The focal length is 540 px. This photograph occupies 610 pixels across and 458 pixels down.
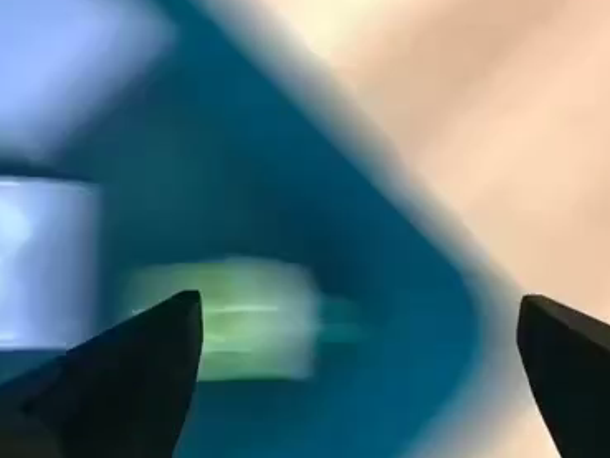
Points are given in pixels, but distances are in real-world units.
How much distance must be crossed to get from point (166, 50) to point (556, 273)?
15.8 centimetres

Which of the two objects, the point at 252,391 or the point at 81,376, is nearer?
the point at 81,376

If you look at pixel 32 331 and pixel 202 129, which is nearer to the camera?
pixel 32 331

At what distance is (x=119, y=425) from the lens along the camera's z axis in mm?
72

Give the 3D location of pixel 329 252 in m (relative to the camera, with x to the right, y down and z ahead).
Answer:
(0.008, 0.008, 0.183)

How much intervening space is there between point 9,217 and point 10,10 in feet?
0.182

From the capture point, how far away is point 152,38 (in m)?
0.157

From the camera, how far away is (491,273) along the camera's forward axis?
193 millimetres

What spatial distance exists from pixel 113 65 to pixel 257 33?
54mm

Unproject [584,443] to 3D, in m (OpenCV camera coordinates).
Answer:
(0.044, 0.034, 0.084)

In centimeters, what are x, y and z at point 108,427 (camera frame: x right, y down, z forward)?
(-2.5, 2.5, 6.9)

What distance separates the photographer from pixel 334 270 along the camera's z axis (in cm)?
18.3

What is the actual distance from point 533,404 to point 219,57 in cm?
16.5

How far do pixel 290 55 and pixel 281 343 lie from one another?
9.8 cm

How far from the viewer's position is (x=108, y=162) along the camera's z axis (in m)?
0.171

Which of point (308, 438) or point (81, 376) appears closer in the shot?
point (81, 376)

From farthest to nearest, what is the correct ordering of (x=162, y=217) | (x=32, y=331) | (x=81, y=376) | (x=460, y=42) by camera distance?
(x=460, y=42) > (x=162, y=217) > (x=32, y=331) > (x=81, y=376)

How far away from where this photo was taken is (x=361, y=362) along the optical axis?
183 millimetres

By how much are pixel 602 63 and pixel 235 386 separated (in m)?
0.182

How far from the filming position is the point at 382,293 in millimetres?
185

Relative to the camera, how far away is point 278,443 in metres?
0.177

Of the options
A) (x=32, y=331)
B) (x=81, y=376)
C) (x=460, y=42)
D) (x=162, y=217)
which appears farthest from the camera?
(x=460, y=42)

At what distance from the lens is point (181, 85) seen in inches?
6.91
